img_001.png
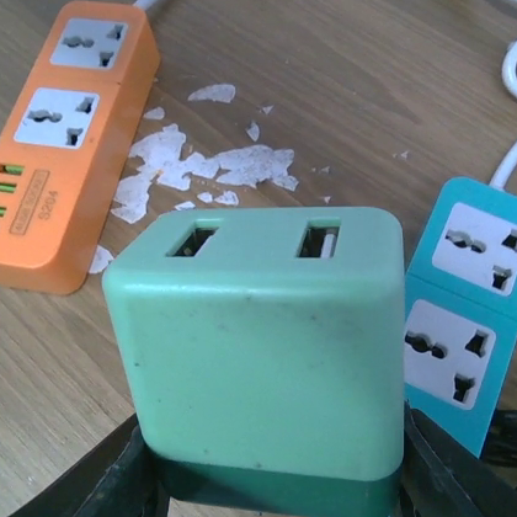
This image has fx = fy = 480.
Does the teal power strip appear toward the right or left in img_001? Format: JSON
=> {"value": "right"}
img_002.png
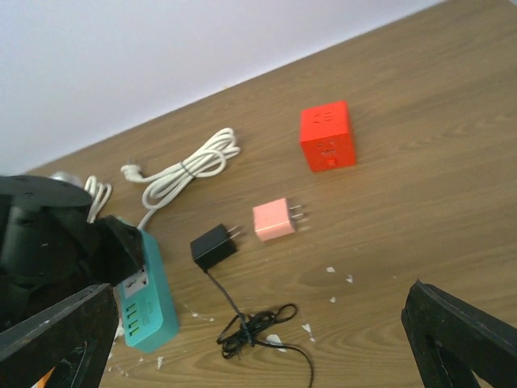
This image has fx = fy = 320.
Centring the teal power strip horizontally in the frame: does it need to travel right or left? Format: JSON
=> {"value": "right"}
